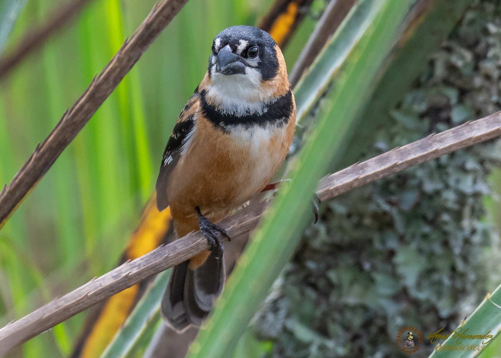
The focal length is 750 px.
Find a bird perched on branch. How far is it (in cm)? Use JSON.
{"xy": [223, 156], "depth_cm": 24.8}
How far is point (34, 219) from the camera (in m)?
0.285
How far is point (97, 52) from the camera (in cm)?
25.7
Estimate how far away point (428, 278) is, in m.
0.262
